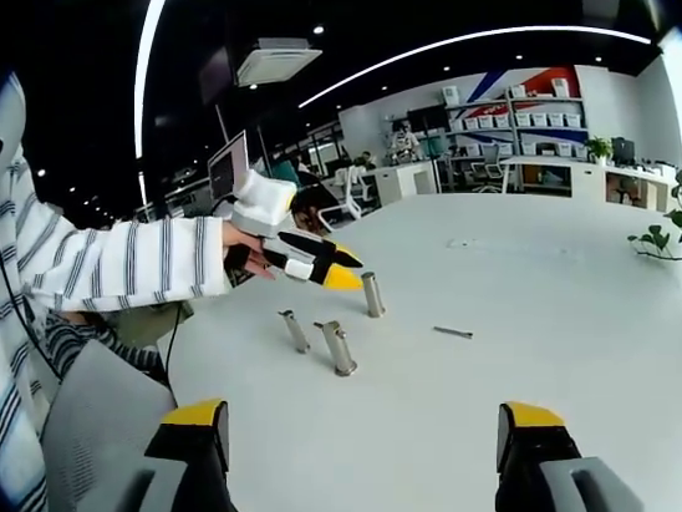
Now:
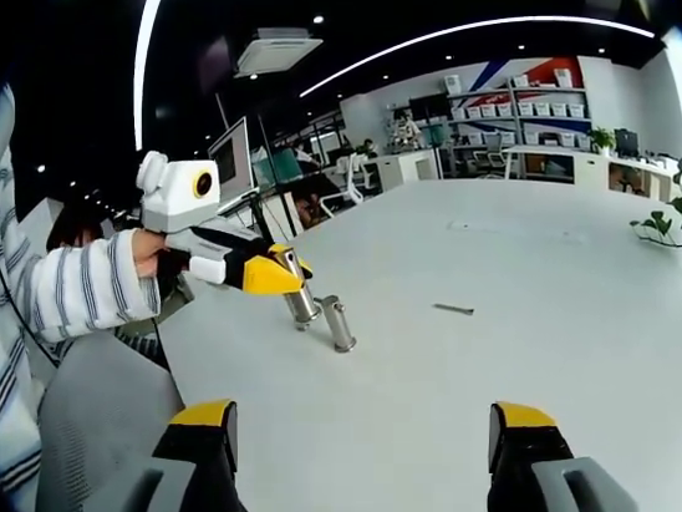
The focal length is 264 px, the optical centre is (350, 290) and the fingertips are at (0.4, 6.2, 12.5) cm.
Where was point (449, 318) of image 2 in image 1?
[449, 342]
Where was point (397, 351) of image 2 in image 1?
[397, 376]
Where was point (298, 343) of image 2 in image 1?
[298, 366]
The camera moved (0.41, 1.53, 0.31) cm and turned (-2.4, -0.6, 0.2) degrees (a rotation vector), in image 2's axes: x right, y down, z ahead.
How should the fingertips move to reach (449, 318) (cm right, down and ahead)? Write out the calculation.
Match in image 1: (449, 342)
Lens distortion: too large to triangulate
Depth by eye ≈ 29.3 cm
Right of the camera ≈ 11.6 cm
Down from the camera ≈ 3.3 cm
From the fingertips = (right, down, depth) − fingertips = (11.6, 3.3, 29.3) − (0.4, 6.2, 12.5) = (11.2, -2.9, 16.8) cm
Between the fingers? no
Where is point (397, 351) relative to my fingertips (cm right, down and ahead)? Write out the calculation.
Match in image 1: (397, 376)
Lens distortion: too large to triangulate
Depth by eye ≈ 27.1 cm
Right of the camera ≈ 5.0 cm
Down from the camera ≈ 6.5 cm
From the fingertips = (right, down, depth) − fingertips = (5.0, 6.5, 27.1) − (0.4, 6.2, 12.5) = (4.6, 0.3, 14.6) cm
Between the fingers? no
